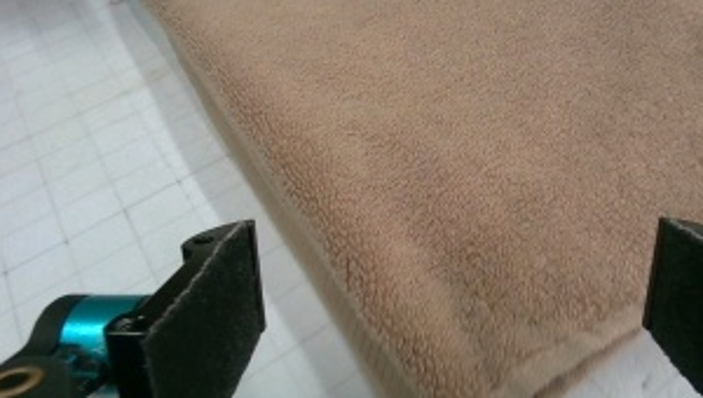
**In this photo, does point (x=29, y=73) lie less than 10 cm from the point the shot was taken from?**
no

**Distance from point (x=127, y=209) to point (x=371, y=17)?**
roughly 13.7 cm

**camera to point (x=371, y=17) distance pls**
24.3 cm.

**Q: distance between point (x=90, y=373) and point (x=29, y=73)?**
About 28.0 cm, straight-line.

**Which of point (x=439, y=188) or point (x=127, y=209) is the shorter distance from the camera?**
Point (x=439, y=188), it seems.

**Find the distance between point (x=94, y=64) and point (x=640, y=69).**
Close to 27.1 cm.

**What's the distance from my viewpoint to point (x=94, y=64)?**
It's 29.3 cm away.

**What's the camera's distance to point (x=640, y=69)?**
It's about 19.0 cm away.

